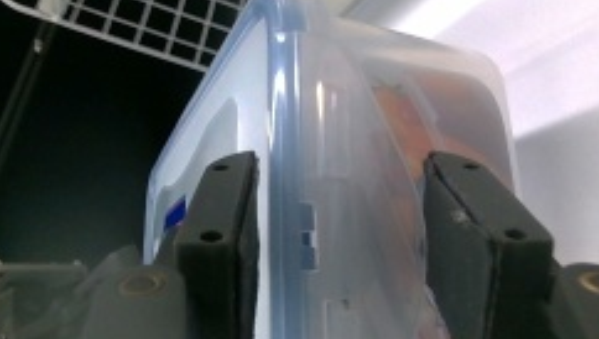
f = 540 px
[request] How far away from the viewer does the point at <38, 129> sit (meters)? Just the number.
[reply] 1.347
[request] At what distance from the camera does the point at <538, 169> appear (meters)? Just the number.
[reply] 0.165
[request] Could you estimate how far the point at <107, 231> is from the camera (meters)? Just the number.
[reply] 1.345
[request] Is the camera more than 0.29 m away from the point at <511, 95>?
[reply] No
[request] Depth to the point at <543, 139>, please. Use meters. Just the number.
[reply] 0.166
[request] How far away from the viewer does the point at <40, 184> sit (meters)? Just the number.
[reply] 1.313
